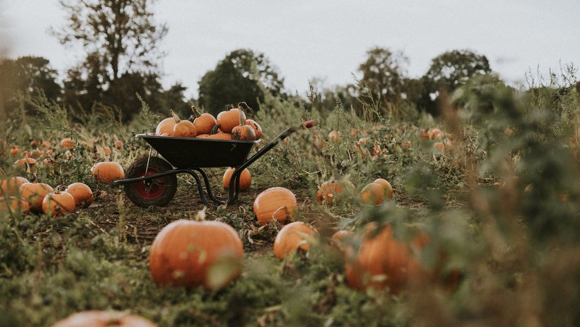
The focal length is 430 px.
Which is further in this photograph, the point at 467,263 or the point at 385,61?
the point at 385,61

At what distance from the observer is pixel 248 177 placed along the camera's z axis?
4926 millimetres

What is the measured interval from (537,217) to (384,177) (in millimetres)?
3329

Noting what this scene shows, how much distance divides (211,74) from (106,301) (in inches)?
1356

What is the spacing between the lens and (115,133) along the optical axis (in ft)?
29.5

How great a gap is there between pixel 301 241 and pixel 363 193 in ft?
3.35

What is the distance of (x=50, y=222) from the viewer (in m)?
2.30

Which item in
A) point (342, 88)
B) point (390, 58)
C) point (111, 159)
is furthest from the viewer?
point (390, 58)

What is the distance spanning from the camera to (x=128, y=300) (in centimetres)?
170

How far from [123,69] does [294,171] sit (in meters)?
17.6

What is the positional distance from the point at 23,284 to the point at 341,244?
1.34 meters

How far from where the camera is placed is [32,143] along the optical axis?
7.58 metres

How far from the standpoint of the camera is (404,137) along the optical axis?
600 cm

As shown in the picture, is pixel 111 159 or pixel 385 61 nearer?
pixel 111 159

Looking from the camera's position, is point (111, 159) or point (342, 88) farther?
point (342, 88)

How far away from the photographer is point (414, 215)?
244 cm

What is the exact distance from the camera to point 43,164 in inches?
204

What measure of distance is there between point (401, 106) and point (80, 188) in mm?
6908

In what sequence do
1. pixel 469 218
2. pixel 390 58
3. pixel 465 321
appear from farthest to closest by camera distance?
1. pixel 390 58
2. pixel 469 218
3. pixel 465 321

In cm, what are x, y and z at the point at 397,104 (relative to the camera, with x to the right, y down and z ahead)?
(206, -112, 821)

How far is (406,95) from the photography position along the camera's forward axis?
27641mm

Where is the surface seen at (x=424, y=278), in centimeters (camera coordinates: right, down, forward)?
(34, 29, 107)

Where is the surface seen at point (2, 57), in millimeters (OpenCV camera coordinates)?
(-1233, -454, 1835)
